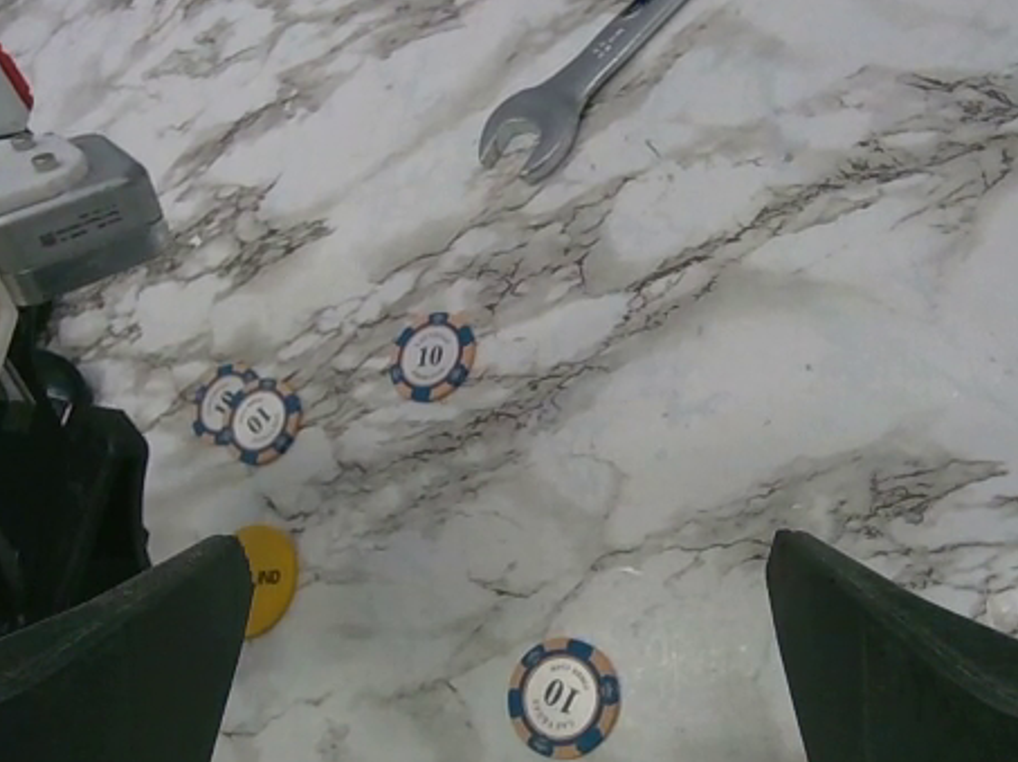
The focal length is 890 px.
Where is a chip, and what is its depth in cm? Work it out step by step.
Position in the image: (565, 693)
Edge pixels: (564, 639), (564, 758)
Span in pixels = 758 - 639 = 119 px
Actual span ≈ 3.9 cm
Depth = focal length · actual span / span in pixels = 890 · 3.9 / 119 = 29.2 cm
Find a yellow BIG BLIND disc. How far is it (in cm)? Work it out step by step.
Position in the image: (270, 547)
Edge pixels: (265, 526), (274, 624)
Span in pixels = √((274 - 265)² + (624 - 526)²) = 98 px
Actual span ≈ 4.3 cm
Depth = focal length · actual span / span in pixels = 890 · 4.3 / 98 = 39.1 cm
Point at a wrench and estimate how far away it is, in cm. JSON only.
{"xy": [544, 111], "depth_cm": 38.4}
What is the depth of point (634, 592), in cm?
30.5
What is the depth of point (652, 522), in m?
0.310
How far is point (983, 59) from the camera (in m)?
0.315
